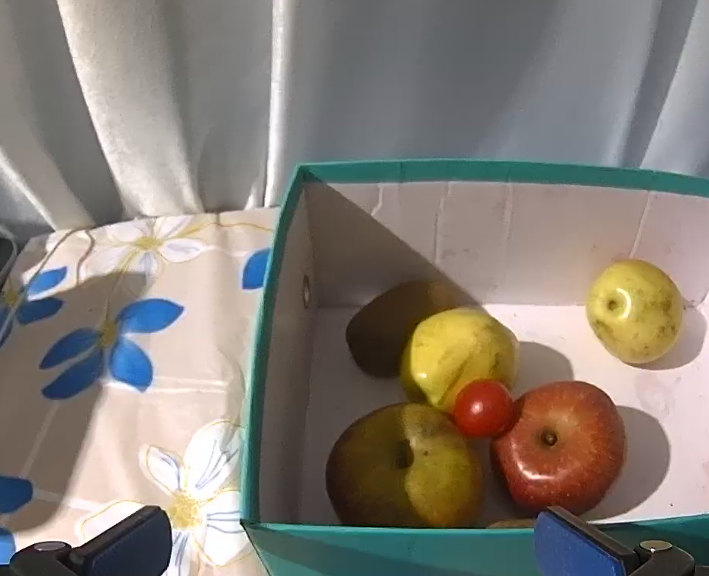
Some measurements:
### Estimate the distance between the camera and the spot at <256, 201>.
46.8 cm

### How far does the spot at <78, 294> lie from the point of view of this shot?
40.3 cm

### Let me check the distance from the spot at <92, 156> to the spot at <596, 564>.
45.5 cm

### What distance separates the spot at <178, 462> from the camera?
29.2 cm

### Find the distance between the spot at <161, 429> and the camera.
30.9 cm

